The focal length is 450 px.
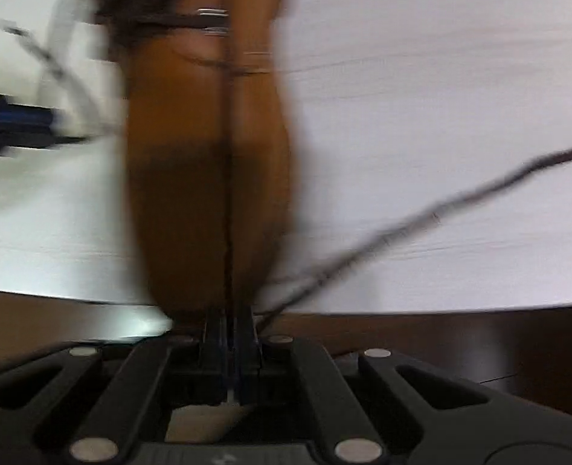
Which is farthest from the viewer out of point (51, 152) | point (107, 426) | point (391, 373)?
point (51, 152)

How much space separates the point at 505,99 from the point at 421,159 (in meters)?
0.064

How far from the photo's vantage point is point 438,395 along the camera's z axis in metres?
0.075

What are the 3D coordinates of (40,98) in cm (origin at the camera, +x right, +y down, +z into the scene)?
(-21.8, -12.0, 34.3)

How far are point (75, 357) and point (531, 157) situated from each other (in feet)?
0.769

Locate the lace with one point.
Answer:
[227, 199]

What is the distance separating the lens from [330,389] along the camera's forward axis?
74mm

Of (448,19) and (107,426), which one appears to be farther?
(448,19)

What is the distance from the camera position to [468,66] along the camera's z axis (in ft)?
0.768

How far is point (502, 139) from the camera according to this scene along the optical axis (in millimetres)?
224

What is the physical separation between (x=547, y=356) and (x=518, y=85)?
0.714 metres

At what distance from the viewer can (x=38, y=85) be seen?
1.137 ft

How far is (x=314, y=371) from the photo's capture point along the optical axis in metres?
0.082

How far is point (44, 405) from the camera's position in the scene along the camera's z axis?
0.192ft

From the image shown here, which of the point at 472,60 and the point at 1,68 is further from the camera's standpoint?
the point at 1,68

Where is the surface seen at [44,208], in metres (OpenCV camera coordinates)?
(-0.192, -0.018, 0.319)

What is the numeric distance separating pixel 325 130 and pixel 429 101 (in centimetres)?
6.4

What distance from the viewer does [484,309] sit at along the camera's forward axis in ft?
0.709
